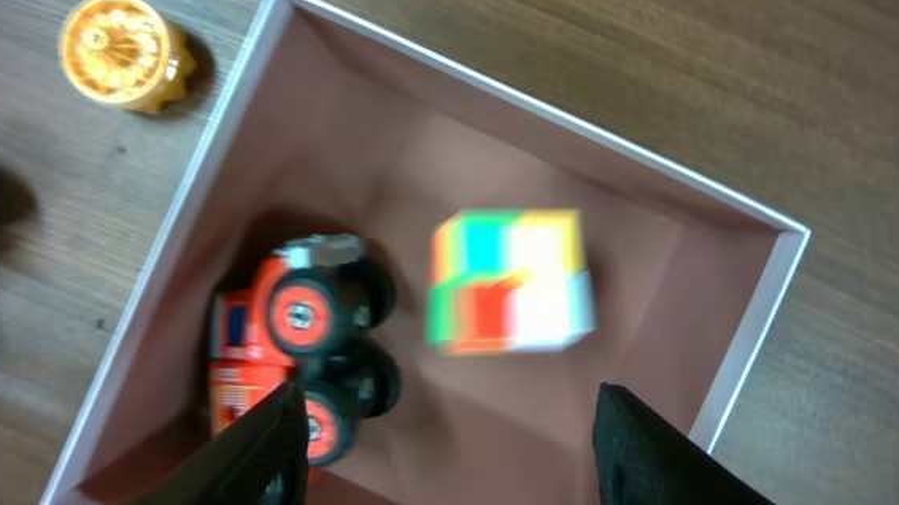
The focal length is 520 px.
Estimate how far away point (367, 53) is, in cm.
19.6
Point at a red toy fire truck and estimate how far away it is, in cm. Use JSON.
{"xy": [293, 323], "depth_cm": 19.3}
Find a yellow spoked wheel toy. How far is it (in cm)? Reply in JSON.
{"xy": [127, 59], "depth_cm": 23.4}
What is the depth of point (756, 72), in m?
0.259
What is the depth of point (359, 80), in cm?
25.5
